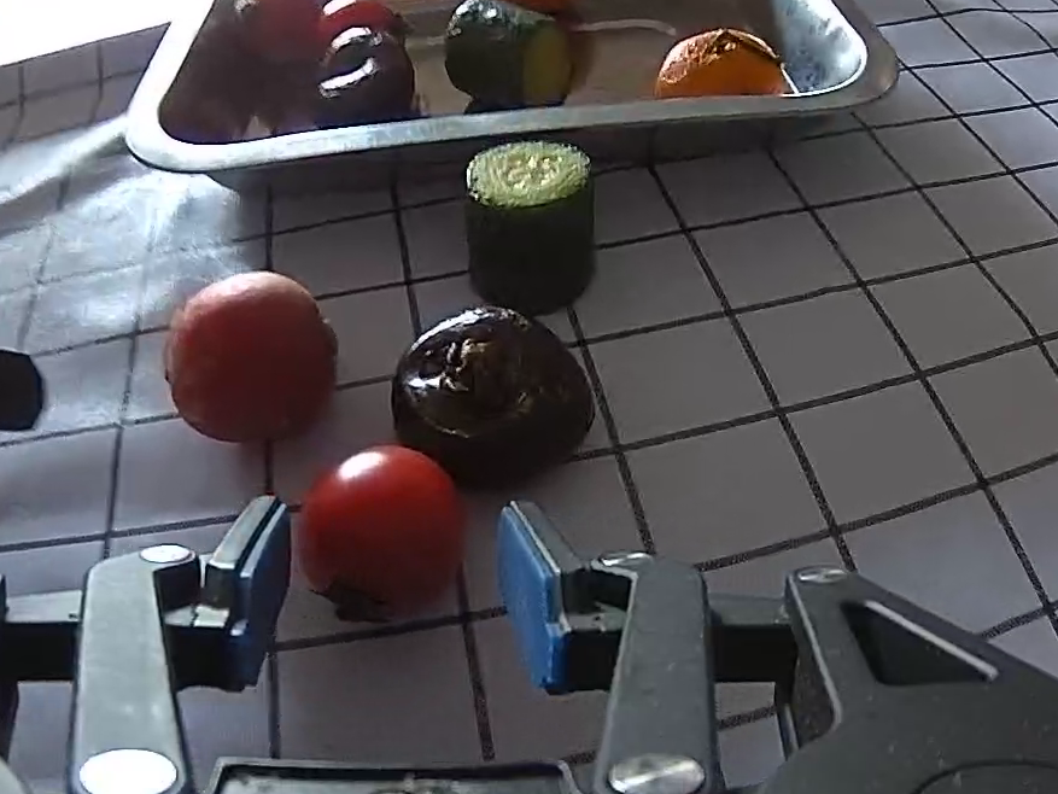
Q: Please check if the red tomato near (384, 527)'s width goes beyond 5 cm. True or false?
A: False
